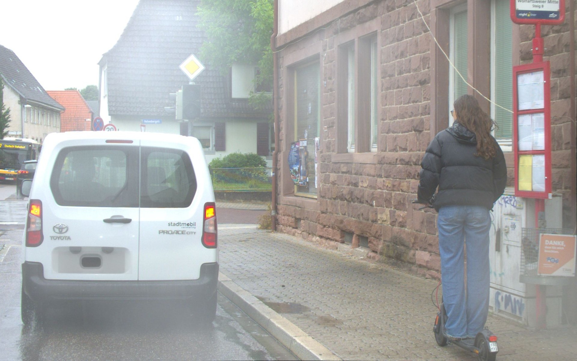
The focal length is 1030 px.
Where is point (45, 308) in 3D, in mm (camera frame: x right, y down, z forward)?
(-2039, 1104, 8715)

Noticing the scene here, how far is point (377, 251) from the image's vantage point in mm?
14082

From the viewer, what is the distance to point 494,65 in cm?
1051

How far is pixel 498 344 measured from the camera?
23.3 feet

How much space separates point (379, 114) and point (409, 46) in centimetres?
207

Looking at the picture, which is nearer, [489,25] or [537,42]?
[537,42]

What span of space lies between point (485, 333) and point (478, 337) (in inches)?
2.2

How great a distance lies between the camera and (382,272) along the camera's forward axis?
503 inches

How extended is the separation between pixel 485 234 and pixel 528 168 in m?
1.36

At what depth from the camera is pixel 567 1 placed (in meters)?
8.15

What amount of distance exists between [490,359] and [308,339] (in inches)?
74.7

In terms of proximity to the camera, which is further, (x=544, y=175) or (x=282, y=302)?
(x=282, y=302)

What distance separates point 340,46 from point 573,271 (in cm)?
841

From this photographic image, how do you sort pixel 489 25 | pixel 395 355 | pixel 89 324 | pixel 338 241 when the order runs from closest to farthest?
pixel 395 355 < pixel 89 324 < pixel 489 25 < pixel 338 241

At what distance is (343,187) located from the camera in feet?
51.5

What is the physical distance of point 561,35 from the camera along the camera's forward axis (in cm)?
873

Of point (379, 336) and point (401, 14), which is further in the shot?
point (401, 14)

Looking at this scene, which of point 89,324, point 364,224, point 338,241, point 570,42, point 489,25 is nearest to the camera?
point 570,42

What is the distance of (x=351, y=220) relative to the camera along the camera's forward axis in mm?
15070

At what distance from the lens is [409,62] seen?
12.6m

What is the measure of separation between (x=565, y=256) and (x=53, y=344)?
4266mm

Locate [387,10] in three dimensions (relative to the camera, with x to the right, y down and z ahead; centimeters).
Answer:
(134, -219, 1364)

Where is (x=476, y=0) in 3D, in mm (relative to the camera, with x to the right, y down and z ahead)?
(1948, -1797, 10568)
